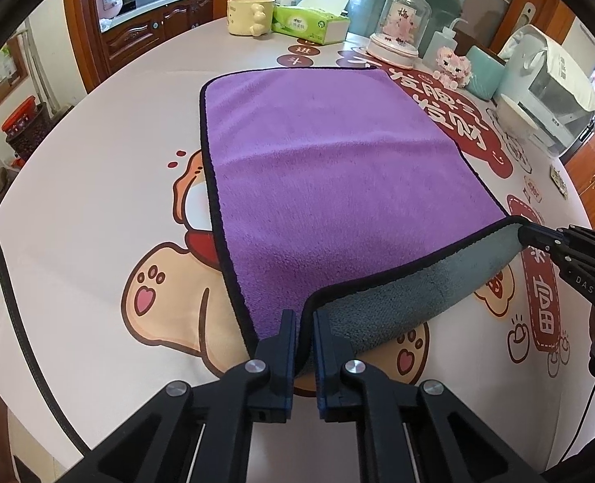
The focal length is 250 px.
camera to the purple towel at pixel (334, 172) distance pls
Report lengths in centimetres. About 20.1 centimetres from the camera.
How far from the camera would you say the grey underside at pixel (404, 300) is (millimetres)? Roughly 143 millimetres from the viewpoint.
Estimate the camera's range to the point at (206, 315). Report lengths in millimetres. Depth: 141 millimetres.
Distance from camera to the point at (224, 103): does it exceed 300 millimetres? No
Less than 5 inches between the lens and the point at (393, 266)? No
